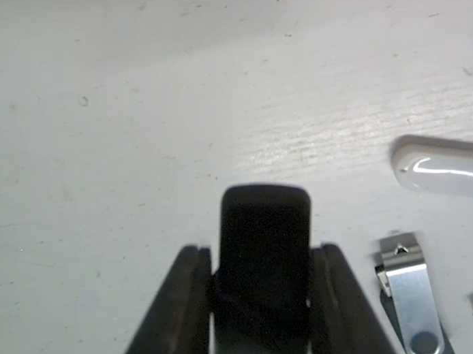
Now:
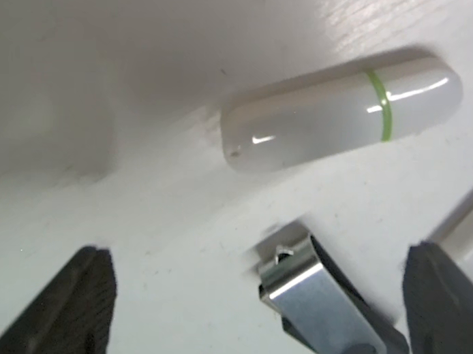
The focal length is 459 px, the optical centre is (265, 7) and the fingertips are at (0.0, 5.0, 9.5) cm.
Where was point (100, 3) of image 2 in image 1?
[362, 58]
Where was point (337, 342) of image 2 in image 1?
[416, 326]
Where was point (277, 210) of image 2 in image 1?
[403, 221]
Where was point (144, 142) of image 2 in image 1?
[351, 144]
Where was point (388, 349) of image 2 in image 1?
[445, 348]
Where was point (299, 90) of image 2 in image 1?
[450, 149]
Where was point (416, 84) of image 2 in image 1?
out of view
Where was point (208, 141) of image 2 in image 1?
[386, 157]
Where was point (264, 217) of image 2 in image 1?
[393, 222]
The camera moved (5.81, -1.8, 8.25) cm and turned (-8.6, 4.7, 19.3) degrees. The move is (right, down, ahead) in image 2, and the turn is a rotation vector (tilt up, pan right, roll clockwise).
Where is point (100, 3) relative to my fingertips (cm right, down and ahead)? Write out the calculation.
Same point in image 1: (362, 58)
Lens distortion: small
Without the rotation = (362, 58) rotated by (8.6, -4.7, -19.3) degrees = (324, -38)
Parallax in x = 324 - 100 = 224 px
Pixels from centre = 324 - 265 = 59 px
Depth = (focal length * move right - pixels from centre * move ahead) / parallax = (459 * 5.81 - 59 * 8.25) / 224 = (2666.79 - 486.75) / 224 = 2180.04 / 224 = 9.7 cm
Right of the camera = (x - centre x) * depth / focal length = (100 - 265) * 9.7 / 459 = -3.5 cm
Down from the camera = (y - centre y) * depth / focal length = (3 - 7) * 9.7 / 459 = -0.1 cm
Offset = (right, down, depth) - fingertips = (-3.5, -0.1, 9.7) - (0.0, 5.0, 9.5) = (-3.5, -5.1, 0.2) cm
Between the fingers? no
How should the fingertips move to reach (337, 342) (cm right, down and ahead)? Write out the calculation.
Same point in image 1: (416, 326)
Lens distortion: small
Without the rotation = (416, 326) rotated by (8.6, -4.7, -19.3) degrees = (441, 174)
Parallax in y = 174 - 342 = -168 px
Pixels from centre = 174 - 7 = 167 px
Depth = (focal length * move down - pixels from centre * move ahead) / parallax = (459 * (-1.8) - 167 * 8.25) / (-168) = (-826.2 - 1377.75) / (-168) = -2203.95 / (-168) = 13.1 cm
Right of the camera: about 2.1 cm
Down from the camera: about 9.0 cm
Offset = (right, down, depth) - fingertips = (2.1, 9.0, 13.1) - (0.0, 5.0, 9.5) = (2.1, 4.0, 3.6) cm
Between the fingers? no
